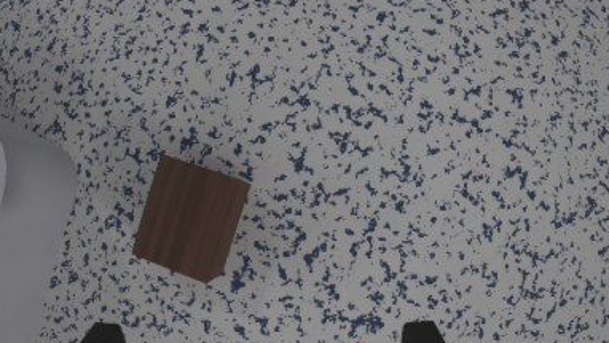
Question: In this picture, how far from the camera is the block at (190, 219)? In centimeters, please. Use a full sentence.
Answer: Measured from the camera, the block at (190, 219) is 16.5 centimeters away.

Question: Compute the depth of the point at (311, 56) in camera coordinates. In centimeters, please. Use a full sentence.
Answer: The range from the camera to the point at (311, 56) is 20.0 centimeters.

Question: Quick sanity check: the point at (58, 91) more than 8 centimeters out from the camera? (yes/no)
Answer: yes

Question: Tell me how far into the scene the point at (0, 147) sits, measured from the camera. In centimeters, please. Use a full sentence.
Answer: Relative to the camera, the point at (0, 147) sits at a depth of 14.0 centimeters.

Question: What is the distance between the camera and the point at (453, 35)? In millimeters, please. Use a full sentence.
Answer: The depth of the point at (453, 35) is 199 millimeters.

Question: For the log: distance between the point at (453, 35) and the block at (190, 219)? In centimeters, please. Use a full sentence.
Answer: The Euclidean distance from the point at (453, 35) to the block at (190, 219) measures 16.6 centimeters.

